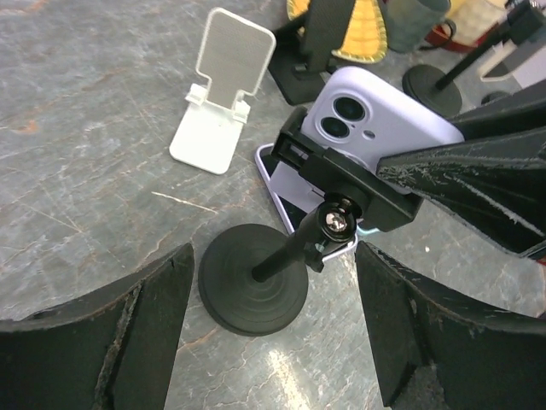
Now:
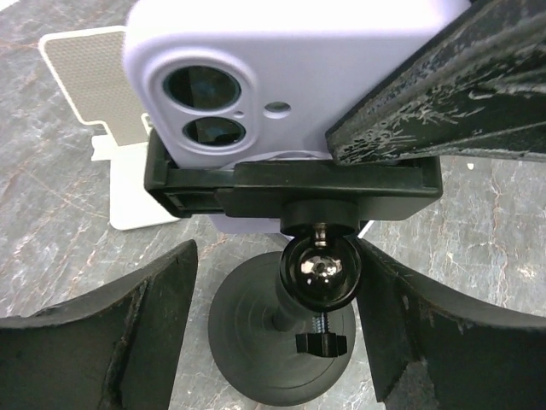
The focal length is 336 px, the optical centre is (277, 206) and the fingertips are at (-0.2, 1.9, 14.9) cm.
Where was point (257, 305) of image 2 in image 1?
[246, 255]
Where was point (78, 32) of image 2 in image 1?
[241, 18]
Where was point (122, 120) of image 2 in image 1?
[223, 85]
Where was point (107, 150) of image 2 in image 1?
[197, 98]
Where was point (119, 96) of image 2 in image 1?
[234, 69]
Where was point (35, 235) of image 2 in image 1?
[106, 125]
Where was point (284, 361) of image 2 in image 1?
[251, 301]
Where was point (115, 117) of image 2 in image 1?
[221, 80]
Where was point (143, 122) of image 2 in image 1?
[237, 94]
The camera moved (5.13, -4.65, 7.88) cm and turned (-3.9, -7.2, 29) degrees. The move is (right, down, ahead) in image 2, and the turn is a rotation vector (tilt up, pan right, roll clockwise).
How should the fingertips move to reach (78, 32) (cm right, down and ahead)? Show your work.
In image 1: (241, 18)
Lens distortion: small
Without the rotation = (241, 18) rotated by (3.9, 7.2, -29) degrees = (188, 24)
Parallax in x = 188 - 78 = 110 px
Pixels from centre = 188 - 277 = -89 px
Depth = (focal length · move right - pixels from centre · move ahead) / parallax = (336 · 5.13 - (-89) · 7.88) / 110 = (1723.68 - (-701.32)) / 110 = 2425 / 110 = 22.0 cm
Right of the camera ≈ -13.2 cm
Down from the camera ≈ -11.6 cm
From the fingertips = (right, down, depth) - fingertips = (-13.2, -11.6, 22.0) - (-0.2, 1.9, 14.9) = (-13.0, -13.5, 7.1) cm
Between the fingers? no
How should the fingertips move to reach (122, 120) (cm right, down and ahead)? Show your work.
In image 1: (223, 85)
Lens distortion: small
Without the rotation = (223, 85) rotated by (3.9, 7.2, -29) degrees = (206, 94)
Parallax in x = 206 - 122 = 84 px
Pixels from centre = 206 - 277 = -71 px
Depth = (focal length · move right - pixels from centre · move ahead) / parallax = (336 · 5.13 - (-71) · 7.88) / 84 = (1723.68 - (-559.48)) / 84 = 2283.16 / 84 = 27.2 cm
Right of the camera ≈ -12.7 cm
Down from the camera ≈ -7.0 cm
From the fingertips = (right, down, depth) - fingertips = (-12.7, -7.0, 27.2) - (-0.2, 1.9, 14.9) = (-12.5, -8.9, 12.3) cm
Between the fingers? no
